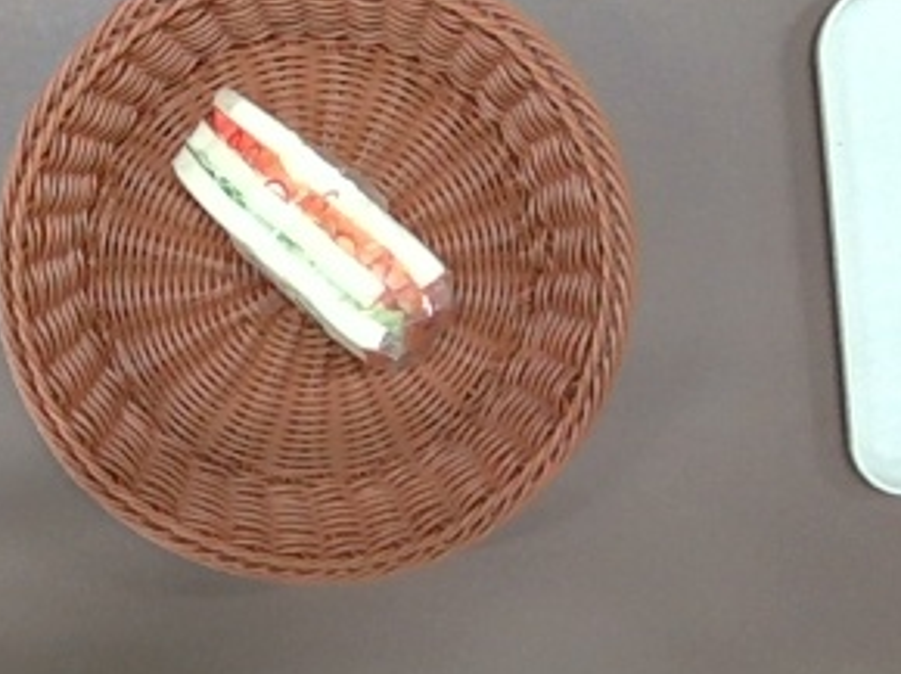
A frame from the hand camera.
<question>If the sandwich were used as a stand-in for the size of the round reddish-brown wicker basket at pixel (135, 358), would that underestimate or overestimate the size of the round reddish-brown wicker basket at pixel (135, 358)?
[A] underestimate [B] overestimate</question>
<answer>[A] underestimate</answer>
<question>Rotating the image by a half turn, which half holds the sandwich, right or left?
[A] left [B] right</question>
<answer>[B] right</answer>
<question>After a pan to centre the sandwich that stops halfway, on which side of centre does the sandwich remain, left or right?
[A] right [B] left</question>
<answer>[B] left</answer>
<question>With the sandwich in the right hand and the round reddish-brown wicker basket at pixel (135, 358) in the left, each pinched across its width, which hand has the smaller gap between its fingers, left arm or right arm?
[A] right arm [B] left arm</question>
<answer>[A] right arm</answer>
